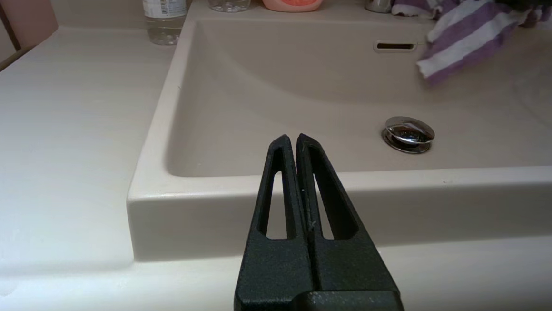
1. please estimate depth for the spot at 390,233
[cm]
roughly 19.5 cm
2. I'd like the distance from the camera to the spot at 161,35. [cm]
roughly 45.6 cm
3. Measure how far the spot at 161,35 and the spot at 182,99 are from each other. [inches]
roughly 11.0 in
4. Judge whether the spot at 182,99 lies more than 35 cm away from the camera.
no
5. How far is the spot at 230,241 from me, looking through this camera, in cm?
roughly 18.2 cm
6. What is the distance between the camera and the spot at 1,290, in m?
roughly 0.165 m
